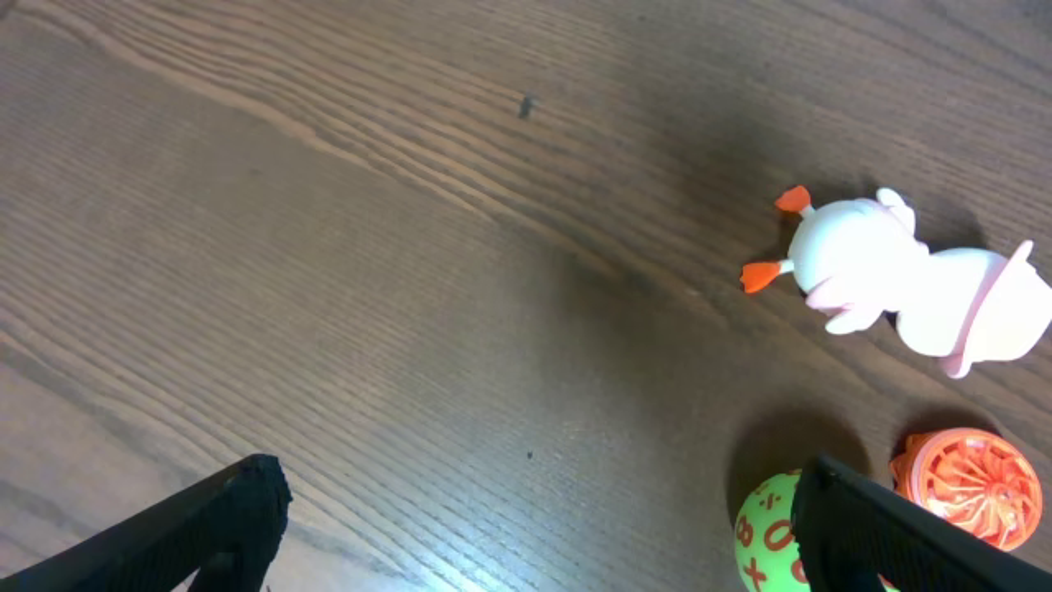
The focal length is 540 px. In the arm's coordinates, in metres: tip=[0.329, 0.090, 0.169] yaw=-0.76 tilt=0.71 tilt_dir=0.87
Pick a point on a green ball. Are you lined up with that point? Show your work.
Green ball: pixel (765, 543)
Where the gripper would land if lowered straight down: (547, 453)
Gap right in the image ≈ 0.086 m
Gap up in the image ≈ -0.033 m
Image right, in the arm's axes = (cos(yaw), sin(yaw)) = (cos(-0.76), sin(-0.76)) = (0.725, -0.689)
Image up, in the arm's axes = (-sin(yaw), cos(yaw)) = (0.689, 0.725)
Move = gap right × image right + gap up × image up = 0.086 × (0.725, -0.689) + (-0.033) × (0.689, 0.725) = (0.040, -0.083) m
New position = tip + move = (0.329, 0.090) + (0.040, -0.083) = (0.369, 0.007) m
Length of the move = √(0.040² + (-0.083)²) = 0.092 m
Lined up (within 0.02 m)? 0.092 ≥ 0.02, so no
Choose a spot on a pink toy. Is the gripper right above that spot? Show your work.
Pink toy: pixel (970, 296)
Where the gripper would land if lowered straight down: (547, 453)
Gap right in the image ≈ 0.183 m
Gap up in the image ≈ 0.066 m
Image right, in the arm's axes = (cos(yaw), sin(yaw)) = (cos(-0.76), sin(-0.76)) = (0.725, -0.689)
Image up, in the arm's axes = (-sin(yaw), cos(yaw)) = (0.689, 0.725)
Move = gap right × image right + gap up × image up = 0.183 × (0.725, -0.689) + 0.066 × (0.689, 0.725) = (0.178, -0.078) m
New position = tip + move = (0.329, 0.090) + (0.178, -0.078) = (0.507, 0.012) m
Length of the move = √(0.178² + (-0.078)²) = 0.194 m
Lined up (within 0.02 m)? 0.194 ≥ 0.02, so no
